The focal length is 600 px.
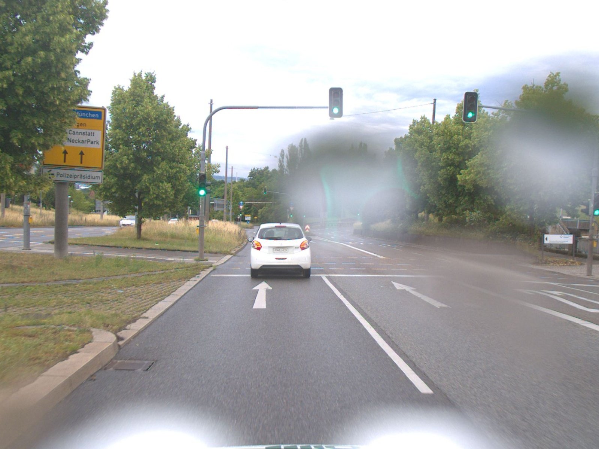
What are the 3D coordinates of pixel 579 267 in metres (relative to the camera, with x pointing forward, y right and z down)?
(25.47, 11.63, 1.70)

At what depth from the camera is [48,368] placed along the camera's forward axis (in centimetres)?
559

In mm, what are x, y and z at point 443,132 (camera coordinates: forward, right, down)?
(41862, 9890, -6022)

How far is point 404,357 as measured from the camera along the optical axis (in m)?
6.78

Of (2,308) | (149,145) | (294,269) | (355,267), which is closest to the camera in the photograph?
(2,308)

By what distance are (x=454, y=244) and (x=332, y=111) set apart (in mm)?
21565

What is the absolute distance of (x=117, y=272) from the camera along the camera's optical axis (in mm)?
14927

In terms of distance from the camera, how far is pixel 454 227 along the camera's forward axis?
4234 cm

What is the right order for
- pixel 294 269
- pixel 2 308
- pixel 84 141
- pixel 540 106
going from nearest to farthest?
pixel 2 308, pixel 294 269, pixel 84 141, pixel 540 106

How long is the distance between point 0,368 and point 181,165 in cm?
2623

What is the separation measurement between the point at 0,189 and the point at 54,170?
15.8ft

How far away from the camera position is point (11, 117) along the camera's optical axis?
49.6ft

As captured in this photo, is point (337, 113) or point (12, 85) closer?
point (12, 85)

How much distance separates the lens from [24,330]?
7.32m

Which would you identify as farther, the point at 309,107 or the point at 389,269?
the point at 309,107

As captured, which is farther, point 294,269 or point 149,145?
point 149,145

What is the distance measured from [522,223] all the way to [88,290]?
2715 centimetres

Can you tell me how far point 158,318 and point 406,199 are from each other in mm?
52182

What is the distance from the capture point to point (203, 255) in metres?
22.6

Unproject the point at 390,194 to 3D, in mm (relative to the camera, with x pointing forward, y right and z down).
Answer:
(60265, 9012, -2892)

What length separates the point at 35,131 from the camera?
14.1 metres

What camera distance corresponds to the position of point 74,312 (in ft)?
30.0

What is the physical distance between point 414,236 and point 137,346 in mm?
46903
